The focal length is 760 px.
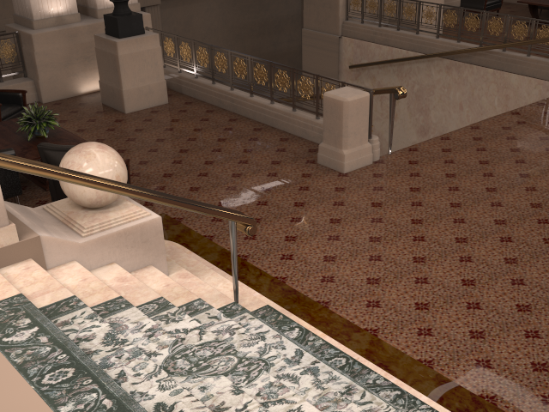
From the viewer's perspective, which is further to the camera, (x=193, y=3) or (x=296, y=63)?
(x=296, y=63)

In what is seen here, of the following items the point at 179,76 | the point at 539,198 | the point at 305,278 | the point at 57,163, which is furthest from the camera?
the point at 179,76

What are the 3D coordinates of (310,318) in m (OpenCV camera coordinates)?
(0.29, 0.87, 5.85)

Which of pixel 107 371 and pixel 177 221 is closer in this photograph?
pixel 107 371

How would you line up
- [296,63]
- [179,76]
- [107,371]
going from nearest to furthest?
1. [107,371]
2. [179,76]
3. [296,63]

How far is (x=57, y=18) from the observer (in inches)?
453

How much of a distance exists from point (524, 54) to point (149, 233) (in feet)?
27.1

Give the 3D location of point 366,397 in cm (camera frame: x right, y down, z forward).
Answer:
(56, 115, 445)

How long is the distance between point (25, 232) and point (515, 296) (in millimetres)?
3784

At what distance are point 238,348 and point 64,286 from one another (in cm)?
126

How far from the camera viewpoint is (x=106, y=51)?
35.3 feet

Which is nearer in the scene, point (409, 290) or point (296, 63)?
point (409, 290)

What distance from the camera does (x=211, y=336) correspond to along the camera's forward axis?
461 cm

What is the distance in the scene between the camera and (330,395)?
13.9ft

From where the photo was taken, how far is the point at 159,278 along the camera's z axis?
5578 millimetres

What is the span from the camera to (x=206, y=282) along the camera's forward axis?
610 centimetres

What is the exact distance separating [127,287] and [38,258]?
24.9 inches

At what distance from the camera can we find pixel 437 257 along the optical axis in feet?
22.0

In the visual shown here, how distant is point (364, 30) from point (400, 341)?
9.74 meters

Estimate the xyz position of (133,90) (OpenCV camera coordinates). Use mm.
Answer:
(-1956, -1573, 10806)

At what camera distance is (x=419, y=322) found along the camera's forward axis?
18.9 ft

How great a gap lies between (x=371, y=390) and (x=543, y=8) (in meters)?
12.9

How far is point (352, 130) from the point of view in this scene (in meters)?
8.47
